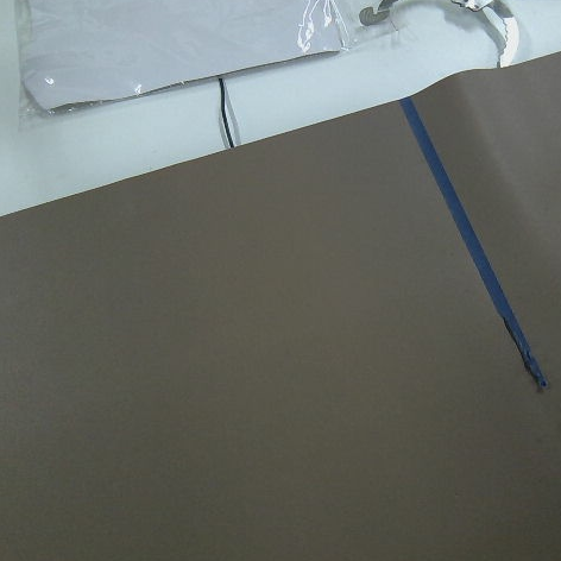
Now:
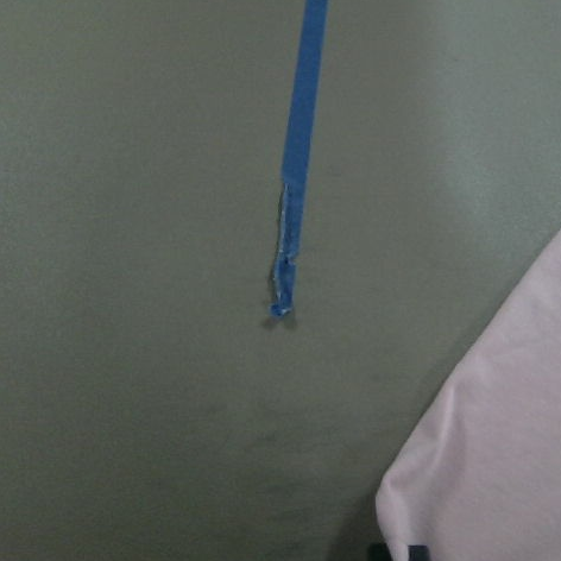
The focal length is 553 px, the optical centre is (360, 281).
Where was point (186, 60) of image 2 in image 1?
[412, 267]
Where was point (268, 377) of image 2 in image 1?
[553, 415]
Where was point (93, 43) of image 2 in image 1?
[359, 278]
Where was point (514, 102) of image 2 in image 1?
out of view
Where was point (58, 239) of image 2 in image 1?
[421, 393]
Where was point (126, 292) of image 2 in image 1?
[468, 404]
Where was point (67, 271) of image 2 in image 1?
[436, 406]
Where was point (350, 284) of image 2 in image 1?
out of view
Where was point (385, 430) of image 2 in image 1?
out of view
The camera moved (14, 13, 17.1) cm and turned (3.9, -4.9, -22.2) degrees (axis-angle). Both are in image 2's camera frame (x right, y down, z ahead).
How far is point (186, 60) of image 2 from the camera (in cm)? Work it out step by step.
Same point in image 1: (412, 267)
Lens distortion: small
With the camera's turn undone = (412, 267) rotated by (-3.9, 4.9, 22.2) degrees = (453, 334)
Disparity in y = 334 - 60 = 274 px
Pixels from centre = 334 - 281 = 53 px
Depth = (focal length * move down - pixels from centre * move ahead) / disparity = (553 * 13 - 53 * 17.1) / 274 = (7189 - 906.3) / 274 = 6282.7 / 274 = 22.9 cm
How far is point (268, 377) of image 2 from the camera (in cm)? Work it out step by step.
Same point in image 1: (553, 415)
Lens distortion: small
With the camera's turn undone = (553, 415) rotated by (-3.9, 4.9, 22.2) degrees = (535, 536)
Disparity in x = 535 - 268 = 267 px
Pixels from centre = 535 - 360 = 175 px
Depth = (focal length * move right - pixels from centre * move ahead) / disparity = (553 * 14 - 175 * 17.1) / 267 = (7742 - 2992.5) / 267 = 4749.5 / 267 = 17.8 cm
